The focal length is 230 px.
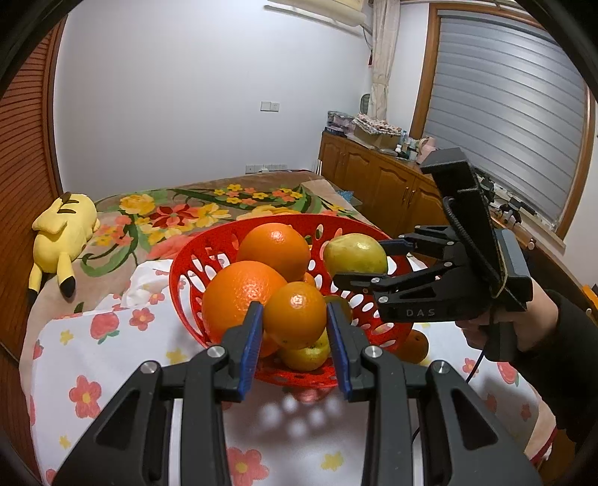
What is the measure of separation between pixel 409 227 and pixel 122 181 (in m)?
2.318

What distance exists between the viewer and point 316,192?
132.3cm

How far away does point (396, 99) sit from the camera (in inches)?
65.31

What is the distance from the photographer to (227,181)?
1.239 metres

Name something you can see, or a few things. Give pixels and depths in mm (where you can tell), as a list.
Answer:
- yellow plush toy (63, 228)
- wooden cabinet (381, 186): 1623 mm
- red perforated basket (186, 276)

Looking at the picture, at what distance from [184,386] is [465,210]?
16.0 cm

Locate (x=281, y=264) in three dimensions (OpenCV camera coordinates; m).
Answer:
(-0.017, 0.016, 0.239)

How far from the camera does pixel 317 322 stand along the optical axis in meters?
0.113

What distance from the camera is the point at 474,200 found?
103 mm

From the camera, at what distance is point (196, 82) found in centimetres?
132.5

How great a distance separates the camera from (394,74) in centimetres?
156.5

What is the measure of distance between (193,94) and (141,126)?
49.2 centimetres

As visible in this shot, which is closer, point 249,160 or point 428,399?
point 428,399

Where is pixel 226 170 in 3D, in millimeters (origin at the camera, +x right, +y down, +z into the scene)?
(-647, -711, 1943)

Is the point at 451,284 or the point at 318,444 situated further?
the point at 318,444

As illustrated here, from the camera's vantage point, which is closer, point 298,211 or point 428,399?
point 428,399

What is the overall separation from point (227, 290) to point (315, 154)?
7.698 feet

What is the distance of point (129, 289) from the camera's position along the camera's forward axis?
1.526 feet
